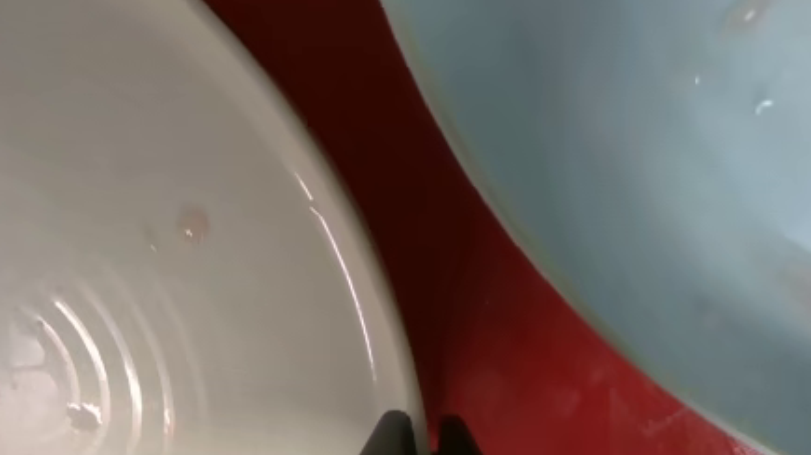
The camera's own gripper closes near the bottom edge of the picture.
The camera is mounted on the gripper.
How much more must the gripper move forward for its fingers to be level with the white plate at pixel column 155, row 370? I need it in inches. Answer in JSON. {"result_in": 0.8}
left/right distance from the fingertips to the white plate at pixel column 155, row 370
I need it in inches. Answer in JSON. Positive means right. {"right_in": -2.0}
